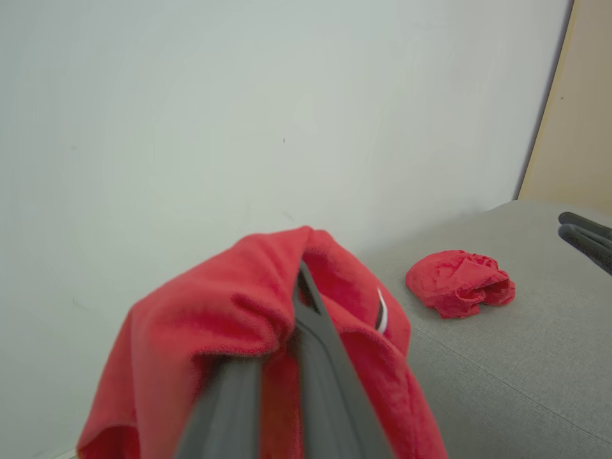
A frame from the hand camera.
**Question:** From where this photo was taken, how far away is pixel (285,97), in inches?
**Answer:** Approximately 23.4 inches

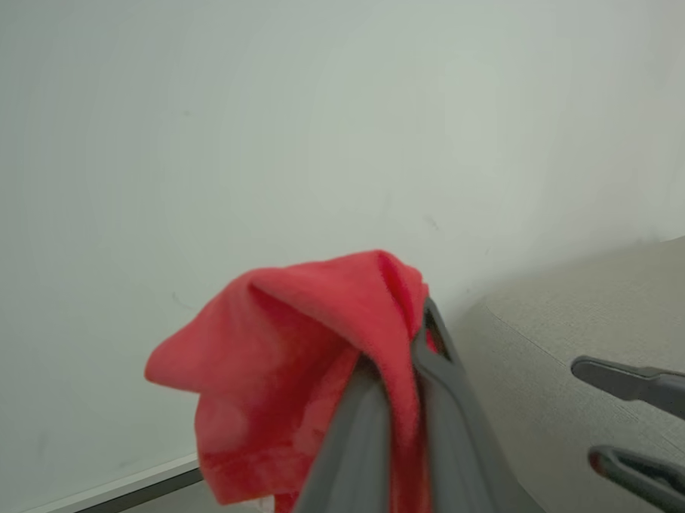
**Question:** From where this photo was taken, how far away is pixel (238,198), in inches?
**Answer:** Approximately 20.3 inches

